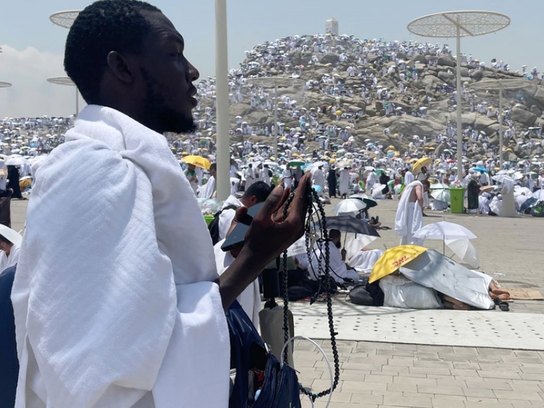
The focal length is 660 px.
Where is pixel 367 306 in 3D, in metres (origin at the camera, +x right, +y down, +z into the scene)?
(1.02, 1.10, 7.04)

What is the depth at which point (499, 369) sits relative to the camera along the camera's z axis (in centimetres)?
484

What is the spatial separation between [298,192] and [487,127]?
5221 centimetres

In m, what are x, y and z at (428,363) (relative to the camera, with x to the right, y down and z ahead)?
(1.19, 1.22, 5.02)

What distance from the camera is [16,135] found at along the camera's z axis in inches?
2313

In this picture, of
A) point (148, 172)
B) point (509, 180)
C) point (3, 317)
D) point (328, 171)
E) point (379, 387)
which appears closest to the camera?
point (148, 172)

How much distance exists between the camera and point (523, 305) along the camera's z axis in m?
7.14

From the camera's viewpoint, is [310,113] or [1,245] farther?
[310,113]

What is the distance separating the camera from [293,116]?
54.8 m

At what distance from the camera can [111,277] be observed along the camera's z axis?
950 millimetres

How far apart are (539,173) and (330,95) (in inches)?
1000

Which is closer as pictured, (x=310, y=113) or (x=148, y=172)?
(x=148, y=172)

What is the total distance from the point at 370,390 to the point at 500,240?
9975 millimetres

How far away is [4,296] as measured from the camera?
1306 mm

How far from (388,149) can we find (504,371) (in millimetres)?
42948

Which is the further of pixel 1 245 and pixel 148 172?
pixel 1 245

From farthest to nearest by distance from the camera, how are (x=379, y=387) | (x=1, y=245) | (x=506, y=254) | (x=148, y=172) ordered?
(x=506, y=254) > (x=1, y=245) > (x=379, y=387) > (x=148, y=172)

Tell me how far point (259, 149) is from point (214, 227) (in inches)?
1612

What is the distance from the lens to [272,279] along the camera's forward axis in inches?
76.3

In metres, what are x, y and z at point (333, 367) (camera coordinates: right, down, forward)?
(0.51, 1.36, 5.48)

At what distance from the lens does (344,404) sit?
161 inches

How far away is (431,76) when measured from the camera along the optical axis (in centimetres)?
6123

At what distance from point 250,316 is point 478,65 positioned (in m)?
70.5
